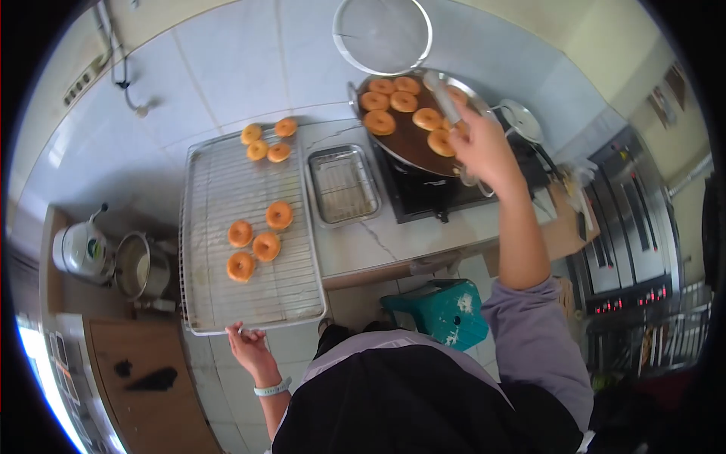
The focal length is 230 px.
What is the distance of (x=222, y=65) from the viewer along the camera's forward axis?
0.408 m

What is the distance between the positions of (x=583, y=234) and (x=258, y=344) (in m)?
1.306

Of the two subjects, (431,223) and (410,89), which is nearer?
(410,89)

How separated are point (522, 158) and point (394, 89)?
581 millimetres

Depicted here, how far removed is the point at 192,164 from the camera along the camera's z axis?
0.627 meters

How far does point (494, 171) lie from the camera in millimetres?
235

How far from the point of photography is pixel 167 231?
75.7cm

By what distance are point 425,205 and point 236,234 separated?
1.675 ft

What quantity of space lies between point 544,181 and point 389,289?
0.989 m

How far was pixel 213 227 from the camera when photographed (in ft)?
1.870

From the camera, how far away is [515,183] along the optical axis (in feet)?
0.752

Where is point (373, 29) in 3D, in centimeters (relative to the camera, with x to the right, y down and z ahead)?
(1.9, -38.6, 32.0)

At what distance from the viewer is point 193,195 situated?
60.3cm

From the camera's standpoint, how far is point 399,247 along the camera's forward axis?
2.039ft

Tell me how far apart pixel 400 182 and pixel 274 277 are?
413 millimetres

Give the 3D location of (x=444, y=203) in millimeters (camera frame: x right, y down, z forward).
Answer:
(236, -82, 651)

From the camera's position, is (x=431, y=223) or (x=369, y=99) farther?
(x=431, y=223)

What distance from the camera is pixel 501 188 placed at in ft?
0.777

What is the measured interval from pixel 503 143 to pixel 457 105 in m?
0.095

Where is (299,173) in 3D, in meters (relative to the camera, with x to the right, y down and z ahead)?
(-0.183, -0.165, 0.634)
